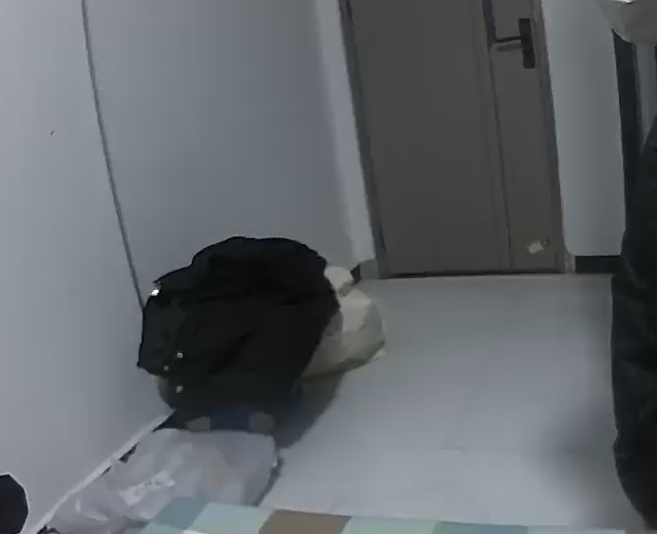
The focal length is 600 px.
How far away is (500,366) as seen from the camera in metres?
1.571

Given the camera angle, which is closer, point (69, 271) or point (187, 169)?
point (69, 271)

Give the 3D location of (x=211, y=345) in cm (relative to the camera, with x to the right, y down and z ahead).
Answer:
(-23.7, 15.1, 120.5)

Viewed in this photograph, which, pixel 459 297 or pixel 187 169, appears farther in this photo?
pixel 459 297

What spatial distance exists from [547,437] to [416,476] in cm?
29.9

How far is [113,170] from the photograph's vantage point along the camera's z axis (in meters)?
1.406

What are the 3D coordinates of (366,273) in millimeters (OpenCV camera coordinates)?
(171, 31, 2721)

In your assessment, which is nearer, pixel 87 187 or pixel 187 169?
pixel 87 187

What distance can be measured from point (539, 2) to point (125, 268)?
5.900ft

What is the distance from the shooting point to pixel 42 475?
1.113m

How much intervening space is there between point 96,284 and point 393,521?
112.5 cm

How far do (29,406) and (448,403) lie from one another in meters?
0.971

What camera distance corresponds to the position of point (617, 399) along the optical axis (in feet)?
1.639

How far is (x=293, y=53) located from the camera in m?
2.272

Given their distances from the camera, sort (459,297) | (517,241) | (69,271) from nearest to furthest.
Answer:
(69,271), (459,297), (517,241)

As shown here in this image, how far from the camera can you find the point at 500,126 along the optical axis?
7.699 feet

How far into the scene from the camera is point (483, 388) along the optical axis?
147.1 centimetres

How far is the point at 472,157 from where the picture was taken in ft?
7.986

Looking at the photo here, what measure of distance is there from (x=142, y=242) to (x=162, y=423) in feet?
1.501

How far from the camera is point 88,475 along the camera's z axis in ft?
4.005

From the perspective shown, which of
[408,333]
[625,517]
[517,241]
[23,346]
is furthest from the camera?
[517,241]

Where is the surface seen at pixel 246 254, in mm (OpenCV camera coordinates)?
(-184, -32, 1353)

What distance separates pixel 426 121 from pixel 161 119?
1252 millimetres
